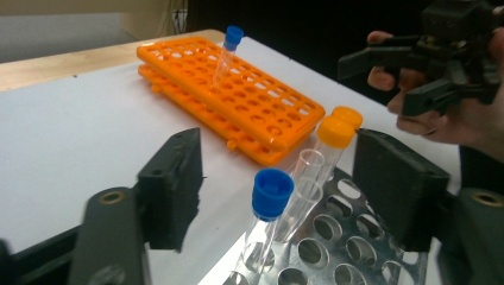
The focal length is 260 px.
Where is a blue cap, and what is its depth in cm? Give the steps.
Location: (273, 183)
Endpoints: (268, 219), (276, 169)
Size in pixels = √((276 - 268)² + (219 - 169)²) = 51 px
True size ≈ 2.2 cm
Depth = focal length · true size / size in pixels = 260 · 2.2 / 51 = 11.2 cm
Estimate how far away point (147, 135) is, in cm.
29.3
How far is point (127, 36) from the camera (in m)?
1.977
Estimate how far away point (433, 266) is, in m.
0.247
